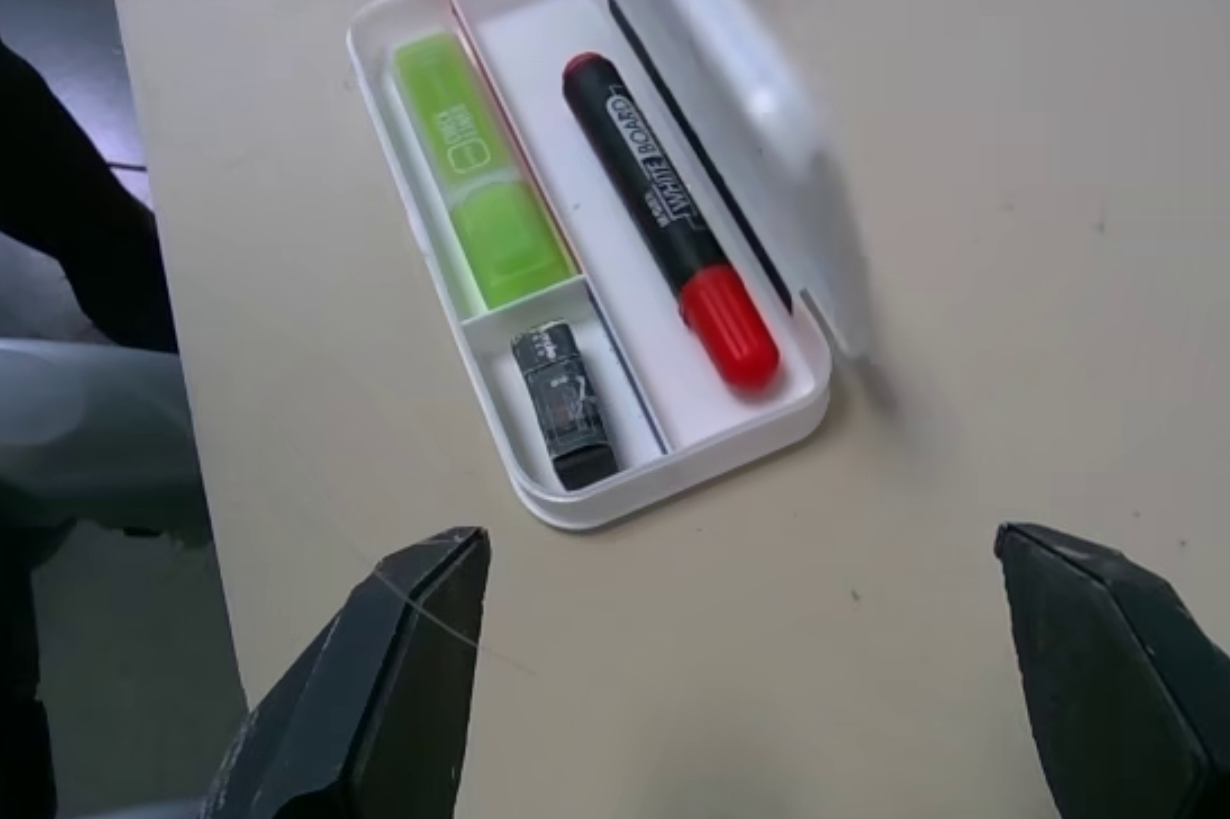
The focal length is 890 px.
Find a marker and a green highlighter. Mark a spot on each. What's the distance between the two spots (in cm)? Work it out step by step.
Marker: at (718, 307), depth ≈ 23.2 cm
Green highlighter: at (507, 237), depth ≈ 25.1 cm
Gap across the image ≈ 6.4 cm
Depth gap = 25.1 - 23.2 = 1.9 cm
Straight-line distance = sqrt(gap across the image^2 + depth gap^2) = sqrt(6.4^2 + 1.9^2) = 6.7 cm
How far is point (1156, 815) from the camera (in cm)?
8.2
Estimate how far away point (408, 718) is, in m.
0.090
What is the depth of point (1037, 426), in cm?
22.3
